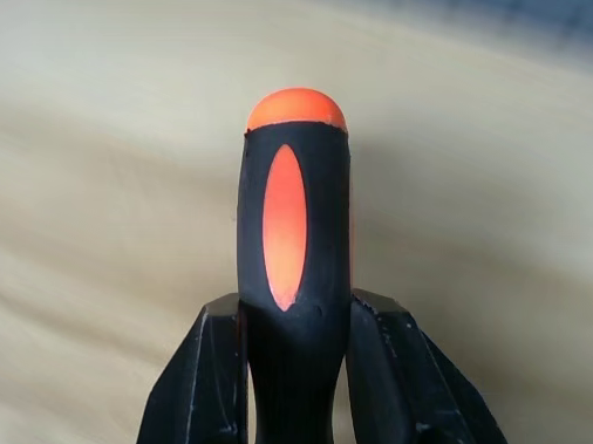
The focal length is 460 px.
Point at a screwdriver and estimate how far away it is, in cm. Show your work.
Position in the image: (292, 277)
Opposite edges: (242, 301), (350, 301)
Size in the image = 350 - 242 = 108 px
Actual size: about 2.2 cm
Depth = focal length * actual size / size in the image = 460 * 2.2 / 108 = 9.4 cm
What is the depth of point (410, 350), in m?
0.075
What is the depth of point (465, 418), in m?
0.066
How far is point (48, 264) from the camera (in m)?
0.162
